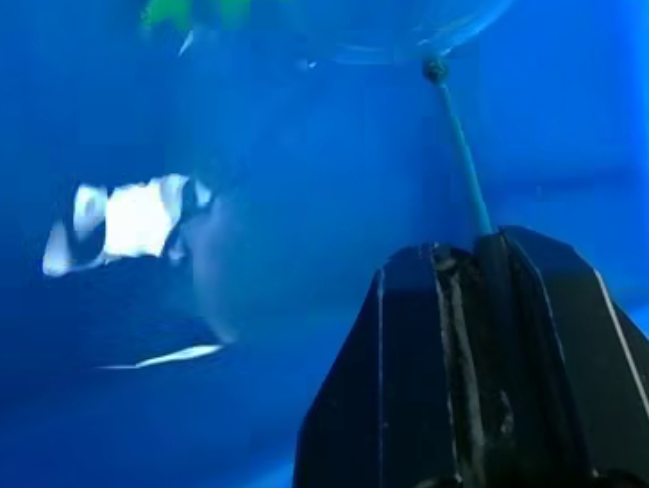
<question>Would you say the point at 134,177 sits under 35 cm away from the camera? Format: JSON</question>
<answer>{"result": true}</answer>
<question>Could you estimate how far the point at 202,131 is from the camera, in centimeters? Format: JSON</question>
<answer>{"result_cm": 17.4}</answer>
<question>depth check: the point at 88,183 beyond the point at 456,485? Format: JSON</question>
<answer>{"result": true}</answer>
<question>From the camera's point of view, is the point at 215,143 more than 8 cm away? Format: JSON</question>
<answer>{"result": true}</answer>
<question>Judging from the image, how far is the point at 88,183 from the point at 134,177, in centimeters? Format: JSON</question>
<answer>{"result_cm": 1.0}</answer>
